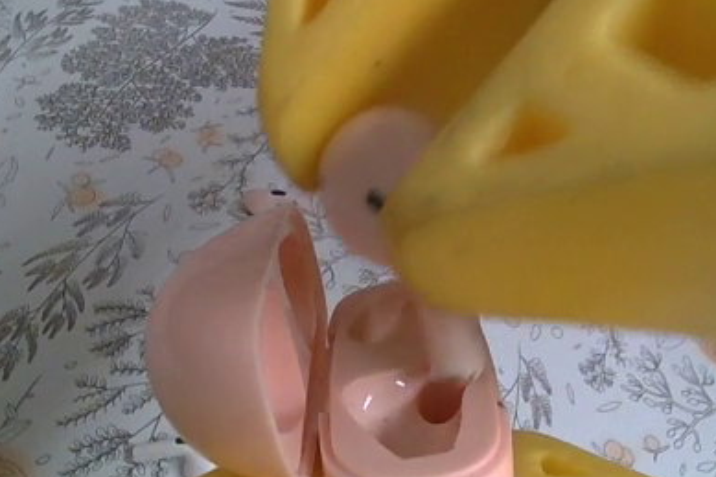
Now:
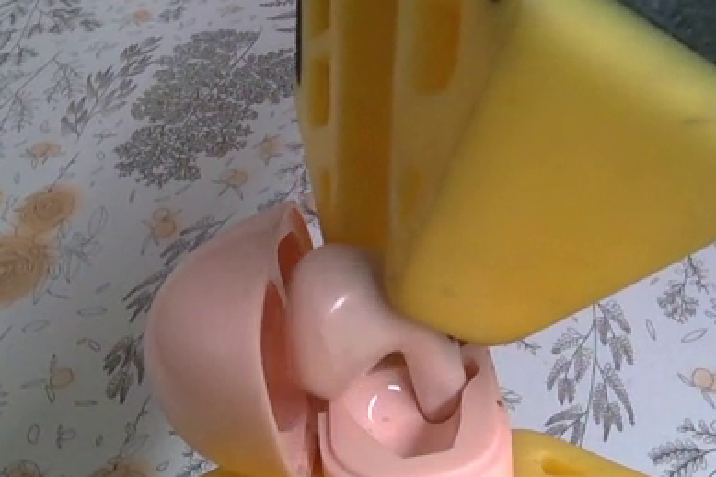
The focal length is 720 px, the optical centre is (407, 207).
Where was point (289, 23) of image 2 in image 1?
[247, 12]
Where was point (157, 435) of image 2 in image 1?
[41, 423]
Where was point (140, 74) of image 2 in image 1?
[78, 26]
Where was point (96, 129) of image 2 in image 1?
[18, 73]
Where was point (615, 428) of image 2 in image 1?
out of view
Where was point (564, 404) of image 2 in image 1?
hidden
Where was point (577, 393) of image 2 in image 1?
hidden
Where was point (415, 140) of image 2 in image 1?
moved
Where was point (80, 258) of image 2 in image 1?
out of view
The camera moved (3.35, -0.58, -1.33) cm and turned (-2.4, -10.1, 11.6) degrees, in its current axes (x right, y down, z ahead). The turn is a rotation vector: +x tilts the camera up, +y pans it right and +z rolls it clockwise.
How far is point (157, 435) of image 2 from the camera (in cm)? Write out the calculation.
In image 1: (41, 423)
Lens distortion: small
Corrected for the turn = (41, 423) rotated by (2.4, 10.1, -11.6) degrees = (234, 430)
Parallax in x = 234 - 157 = 77 px
Pixels from centre = 234 - 407 = -173 px
Depth = (focal length * move right - pixels from centre * move ahead) / parallax = (720 * 3.35 - (-173) * (-1.33)) / 77 = (2412 - 230.09) / 77 = 2181.91 / 77 = 28.3 cm
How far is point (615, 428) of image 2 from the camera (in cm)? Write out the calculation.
In image 1: out of view, so can't triangulate
Depth: about 28.4 cm
